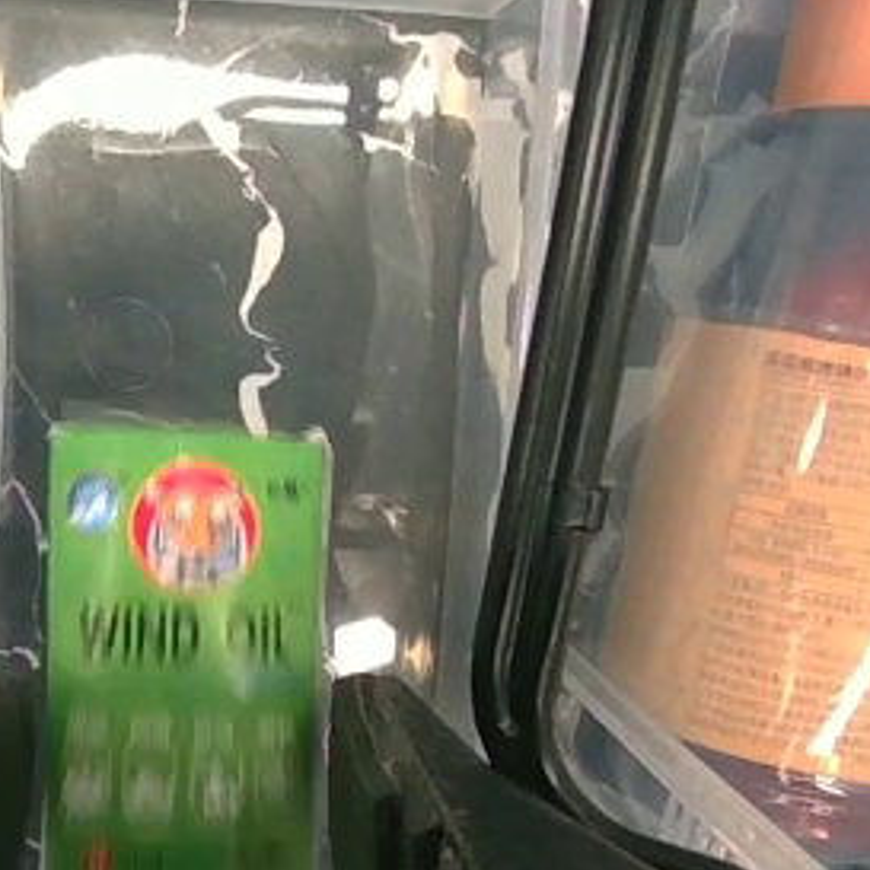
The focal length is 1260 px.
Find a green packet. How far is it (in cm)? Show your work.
Position in the image: (186, 530)
Edge pixels: (48, 667), (319, 674)
Size in the image = sqrt((319 - 48)^2 + (674 - 667)^2) = 271 px
Actual size ≈ 3.1 cm
Distance = focal length * actual size / size in the image = 1260 * 3.1 / 271 = 14.4 cm
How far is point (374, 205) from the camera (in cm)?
16.6
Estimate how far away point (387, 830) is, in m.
0.106
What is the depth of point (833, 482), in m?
0.133
